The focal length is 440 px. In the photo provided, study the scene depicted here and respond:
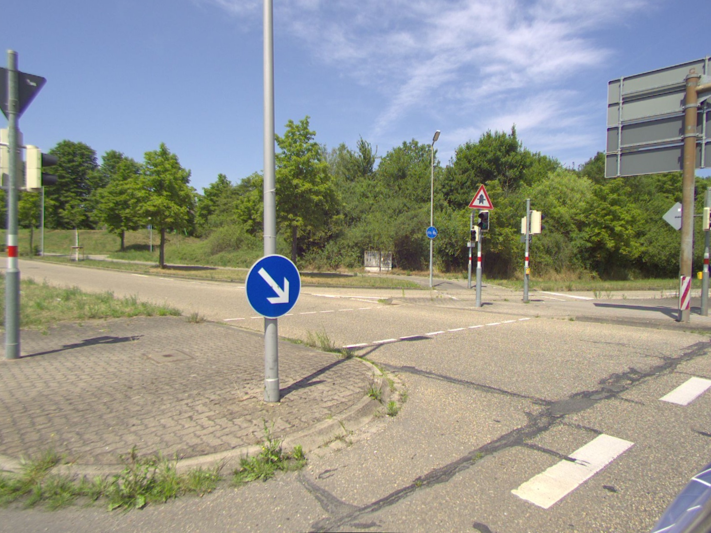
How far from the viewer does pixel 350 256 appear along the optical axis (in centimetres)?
3358

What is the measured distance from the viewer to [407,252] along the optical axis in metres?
31.0

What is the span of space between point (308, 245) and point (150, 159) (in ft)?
40.5

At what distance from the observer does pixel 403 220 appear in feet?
99.3

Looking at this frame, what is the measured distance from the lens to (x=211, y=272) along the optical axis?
28.4m

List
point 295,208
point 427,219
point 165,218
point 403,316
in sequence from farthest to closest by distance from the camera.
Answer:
1. point 427,219
2. point 165,218
3. point 295,208
4. point 403,316

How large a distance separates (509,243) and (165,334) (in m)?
24.8

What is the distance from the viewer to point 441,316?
11503 millimetres

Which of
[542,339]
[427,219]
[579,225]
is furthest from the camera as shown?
[579,225]

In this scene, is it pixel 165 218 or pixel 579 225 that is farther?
pixel 579 225

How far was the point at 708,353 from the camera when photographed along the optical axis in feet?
23.6

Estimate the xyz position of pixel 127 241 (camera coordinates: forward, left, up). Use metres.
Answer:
(53.37, 27.73, 2.90)

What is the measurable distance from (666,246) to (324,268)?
1030 inches

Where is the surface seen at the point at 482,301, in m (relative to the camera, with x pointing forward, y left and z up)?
(15.84, -4.56, -1.20)

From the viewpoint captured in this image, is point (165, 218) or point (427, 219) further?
point (427, 219)

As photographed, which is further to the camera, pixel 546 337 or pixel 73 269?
pixel 73 269

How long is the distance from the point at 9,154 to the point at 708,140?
47.9ft

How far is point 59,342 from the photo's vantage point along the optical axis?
7.46m

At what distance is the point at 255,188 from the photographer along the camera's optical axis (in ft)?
81.4

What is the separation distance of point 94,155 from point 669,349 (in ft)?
253

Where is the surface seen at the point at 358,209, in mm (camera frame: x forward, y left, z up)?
(36408, -256, 4510)

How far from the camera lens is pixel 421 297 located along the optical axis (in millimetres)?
17411

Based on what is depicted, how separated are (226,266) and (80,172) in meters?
44.4
